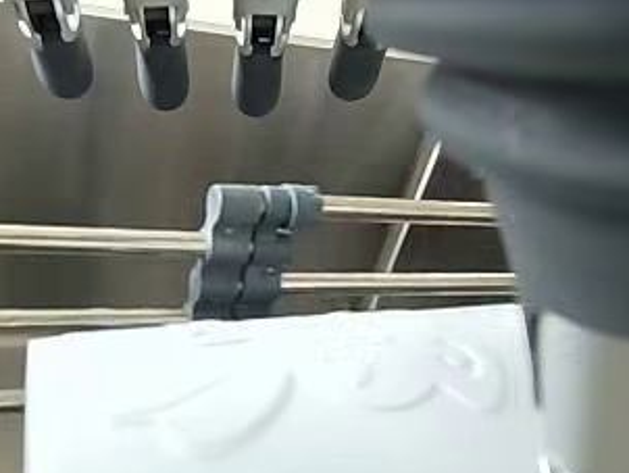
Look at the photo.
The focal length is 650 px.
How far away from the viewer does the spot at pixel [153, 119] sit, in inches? 13.3 inches.
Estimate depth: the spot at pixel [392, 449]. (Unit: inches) 3.8 inches.
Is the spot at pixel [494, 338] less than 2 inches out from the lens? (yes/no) No.
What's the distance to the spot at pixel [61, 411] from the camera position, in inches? 3.4 inches.
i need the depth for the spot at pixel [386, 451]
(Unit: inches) 3.8 inches.
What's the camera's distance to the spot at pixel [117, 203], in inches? 13.5 inches.
